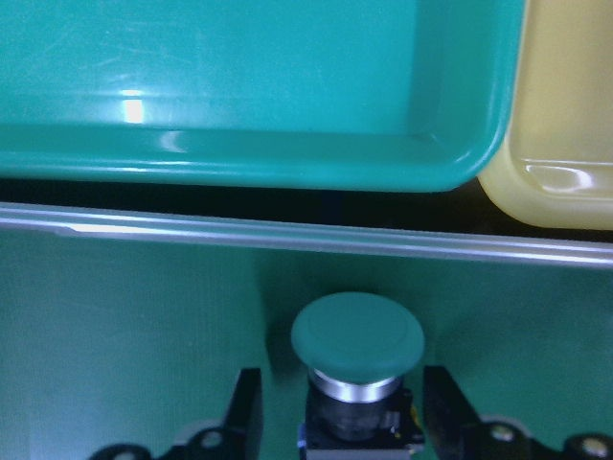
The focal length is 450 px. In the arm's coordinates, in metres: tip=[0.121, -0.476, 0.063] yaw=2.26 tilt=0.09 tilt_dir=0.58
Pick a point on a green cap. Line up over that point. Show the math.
Green cap: at (358, 337)
Going straight down, the gripper lands at: (341, 390)
Gap right in the image ≈ 0.004 m
Gap up in the image ≈ 0.029 m
Image right, in the arm's axes = (cos(yaw), sin(yaw)) = (cos(2.26), sin(2.26)) = (-0.636, 0.772)
Image up, in the arm's axes = (-sin(yaw), cos(yaw)) = (-0.772, -0.636)
Move = gap right × image right + gap up × image up = 0.004 × (-0.636, 0.772) + 0.029 × (-0.772, -0.636) = (-0.025, -0.015) m
Target = tip + move = (0.121, -0.476) + (-0.025, -0.015) = (0.096, -0.491) m
Distance to move = √((-0.025)² + (-0.015)²) = 0.029 m
Lined up already (within 0.02 m)? 0.029 ≥ 0.02, so no
